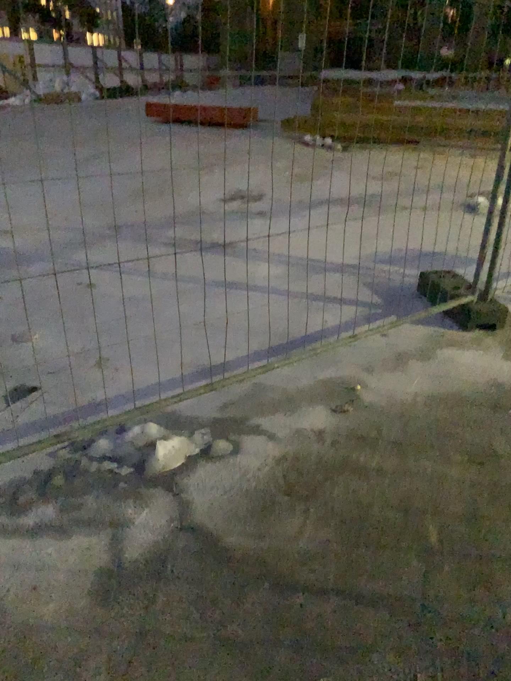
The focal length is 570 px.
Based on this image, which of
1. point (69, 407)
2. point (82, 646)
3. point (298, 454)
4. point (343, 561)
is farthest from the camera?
point (69, 407)

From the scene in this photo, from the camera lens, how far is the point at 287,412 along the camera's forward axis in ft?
7.88

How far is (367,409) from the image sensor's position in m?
2.43

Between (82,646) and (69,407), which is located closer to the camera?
(82,646)

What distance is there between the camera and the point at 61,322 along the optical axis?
240 centimetres

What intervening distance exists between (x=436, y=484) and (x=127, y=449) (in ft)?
3.75

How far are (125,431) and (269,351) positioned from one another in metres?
0.90

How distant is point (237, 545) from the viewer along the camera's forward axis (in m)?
1.75

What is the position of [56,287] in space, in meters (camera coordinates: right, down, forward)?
(-0.87, -0.20, 2.46)

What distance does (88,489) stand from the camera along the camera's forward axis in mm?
1959

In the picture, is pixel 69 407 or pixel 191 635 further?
pixel 69 407

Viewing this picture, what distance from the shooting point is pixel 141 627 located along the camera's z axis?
1.50 meters

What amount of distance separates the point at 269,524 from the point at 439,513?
57cm

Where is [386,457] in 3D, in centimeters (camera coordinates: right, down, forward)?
(50, 47, 214)

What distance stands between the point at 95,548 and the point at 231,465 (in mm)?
562

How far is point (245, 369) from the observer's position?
2.72m

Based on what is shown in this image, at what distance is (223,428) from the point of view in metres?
2.29

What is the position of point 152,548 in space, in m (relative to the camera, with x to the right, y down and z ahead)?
(-0.32, 0.66, 1.74)

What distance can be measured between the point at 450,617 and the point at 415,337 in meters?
1.69

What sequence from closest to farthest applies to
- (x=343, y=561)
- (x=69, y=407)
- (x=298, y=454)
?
(x=343, y=561)
(x=298, y=454)
(x=69, y=407)

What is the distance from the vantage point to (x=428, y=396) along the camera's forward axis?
253 centimetres

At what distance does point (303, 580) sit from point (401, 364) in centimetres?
139
